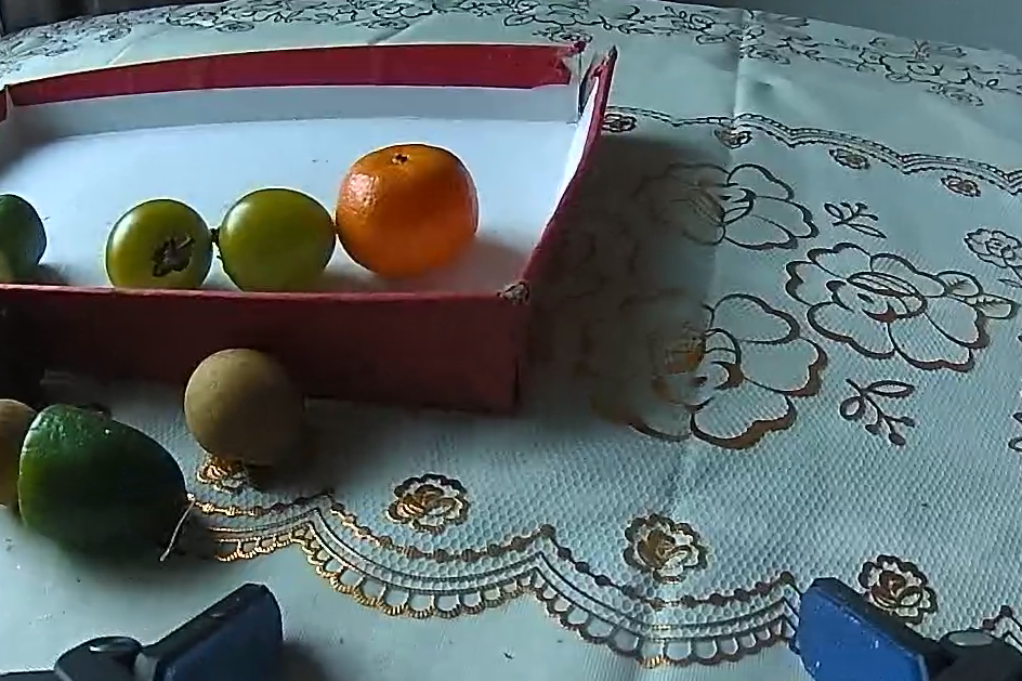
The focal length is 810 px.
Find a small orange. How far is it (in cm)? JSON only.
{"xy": [407, 198], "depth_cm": 22.6}
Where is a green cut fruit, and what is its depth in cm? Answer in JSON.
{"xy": [101, 487], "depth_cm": 15.7}
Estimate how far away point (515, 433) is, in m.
0.20
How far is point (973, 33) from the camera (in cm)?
85.3
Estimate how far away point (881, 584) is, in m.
0.16
